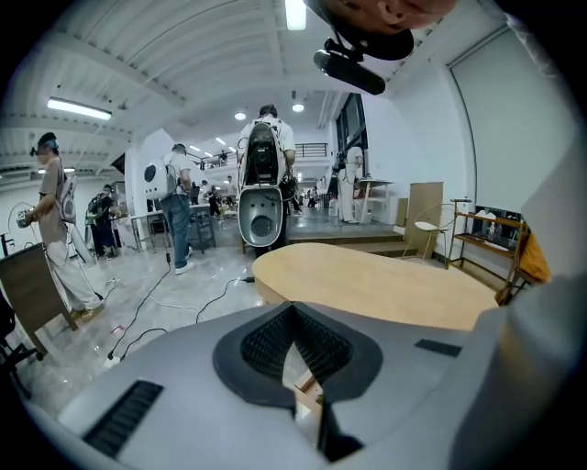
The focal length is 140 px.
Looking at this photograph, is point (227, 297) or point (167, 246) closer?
point (227, 297)

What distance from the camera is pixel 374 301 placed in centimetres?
33.5

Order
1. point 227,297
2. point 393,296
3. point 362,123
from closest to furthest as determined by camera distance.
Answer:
point 393,296
point 227,297
point 362,123

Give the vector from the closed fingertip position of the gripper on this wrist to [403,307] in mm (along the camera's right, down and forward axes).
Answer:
(290, 145, 179)

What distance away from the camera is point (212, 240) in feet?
7.512

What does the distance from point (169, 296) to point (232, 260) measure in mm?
914

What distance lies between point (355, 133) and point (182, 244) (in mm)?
5417

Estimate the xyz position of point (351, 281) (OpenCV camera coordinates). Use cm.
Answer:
(20.5, 16.1, 44.4)

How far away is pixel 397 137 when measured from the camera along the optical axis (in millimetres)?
1785

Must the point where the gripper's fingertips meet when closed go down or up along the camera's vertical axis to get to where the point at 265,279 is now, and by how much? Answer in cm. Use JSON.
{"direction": "down", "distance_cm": 11.1}

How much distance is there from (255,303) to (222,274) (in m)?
0.649

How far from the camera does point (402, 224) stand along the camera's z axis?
1935 mm

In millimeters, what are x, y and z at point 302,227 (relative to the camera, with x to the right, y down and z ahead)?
(170, -129, 2386)

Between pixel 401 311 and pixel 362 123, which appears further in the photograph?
pixel 362 123

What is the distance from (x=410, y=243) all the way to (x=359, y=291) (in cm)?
198.5

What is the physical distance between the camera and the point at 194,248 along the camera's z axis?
2219 mm

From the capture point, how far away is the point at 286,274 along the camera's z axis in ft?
1.719

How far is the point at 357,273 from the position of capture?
1.607 ft

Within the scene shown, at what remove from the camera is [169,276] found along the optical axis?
1289 mm

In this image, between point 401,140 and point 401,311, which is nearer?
point 401,311

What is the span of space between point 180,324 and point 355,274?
1.135 meters

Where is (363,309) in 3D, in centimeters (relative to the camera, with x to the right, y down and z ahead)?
(18.6, 19.7, 31.3)

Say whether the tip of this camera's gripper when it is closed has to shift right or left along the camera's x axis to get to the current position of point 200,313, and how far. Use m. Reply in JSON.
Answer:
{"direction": "left", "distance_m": 0.684}

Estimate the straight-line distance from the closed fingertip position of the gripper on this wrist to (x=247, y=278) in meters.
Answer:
1.348

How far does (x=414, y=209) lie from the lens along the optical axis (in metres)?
1.673

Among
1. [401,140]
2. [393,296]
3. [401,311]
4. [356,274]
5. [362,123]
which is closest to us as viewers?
[401,311]

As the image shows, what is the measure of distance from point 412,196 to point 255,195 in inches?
87.62
